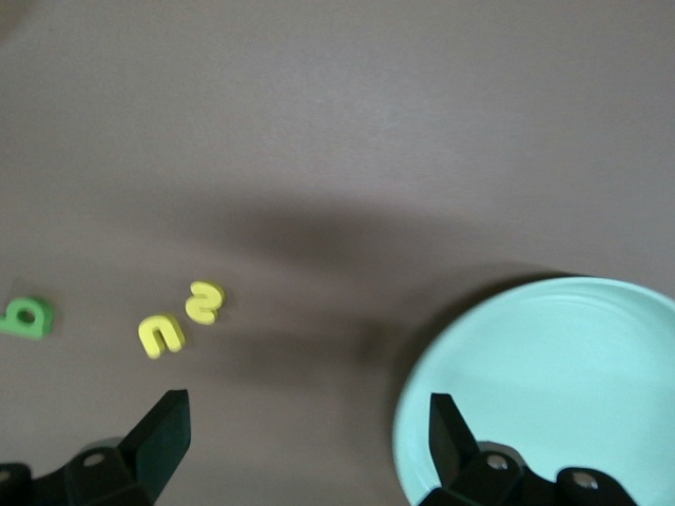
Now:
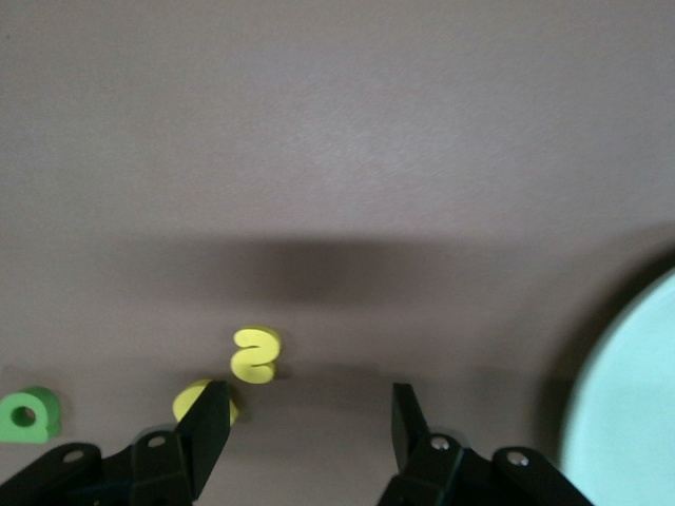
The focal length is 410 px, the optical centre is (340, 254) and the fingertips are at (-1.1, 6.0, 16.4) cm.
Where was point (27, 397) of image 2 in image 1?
[30, 303]
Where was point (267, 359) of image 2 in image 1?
[212, 308]
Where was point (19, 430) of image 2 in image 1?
[21, 327]
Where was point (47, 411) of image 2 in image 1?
[44, 315]
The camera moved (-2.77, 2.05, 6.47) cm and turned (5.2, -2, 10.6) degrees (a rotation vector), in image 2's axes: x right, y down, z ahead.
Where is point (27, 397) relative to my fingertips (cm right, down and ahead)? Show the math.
In image 1: (30, 303)
Lens distortion: small
With the camera's turn undone = (30, 303) rotated by (-5.2, 2, -10.6) degrees = (63, 394)
Disparity in x = 63 - 27 = 36 px
Pixels from centre = 63 - 340 = -277 px
Depth = (focal length * move right - pixels from centre * move ahead) / disparity = (410 * (-2.77) - (-277) * 6.47) / 36 = (-1135.7 - (-1792.19)) / 36 = 656.49 / 36 = 18.2 cm
Right of the camera ~ -14.1 cm
Down from the camera ~ 6.4 cm
From the fingertips = (right, down, depth) - fingertips = (-14.1, 6.4, 18.2) - (-1.1, 6.0, 16.4) = (-13.0, 0.4, 1.8) cm
Between the fingers? no
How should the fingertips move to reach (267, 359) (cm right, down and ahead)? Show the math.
In image 1: (212, 308)
Lens distortion: small
With the camera's turn undone = (212, 308) rotated by (-5.2, 2, -10.6) degrees = (241, 367)
Disparity in x = 241 - 267 = -26 px
Pixels from centre = 241 - 340 = -99 px
Depth = (focal length * move right - pixels from centre * move ahead) / disparity = (410 * (-2.77) - (-99) * 6.47) / (-26) = (-1135.7 - (-640.53)) / (-26) = -495.17 / (-26) = 19.0 cm
Right of the camera = (x - centre x) * depth / focal length = (267 - 340) * 19.0 / 410 = -3.4 cm
Down from the camera = (y - centre y) * depth / focal length = (359 - 254) * 19.0 / 410 = 4.9 cm
From the fingertips = (right, down, depth) - fingertips = (-3.4, 4.9, 19.0) - (-1.1, 6.0, 16.4) = (-2.3, -1.1, 2.6) cm
Between the fingers? no
